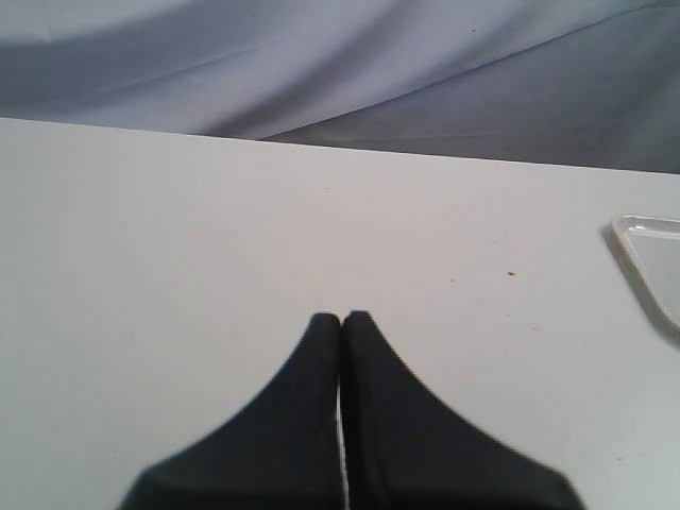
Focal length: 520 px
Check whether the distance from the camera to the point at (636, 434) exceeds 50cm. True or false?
false

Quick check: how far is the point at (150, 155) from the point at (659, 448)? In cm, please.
56.2cm

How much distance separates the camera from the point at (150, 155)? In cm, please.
62.5cm

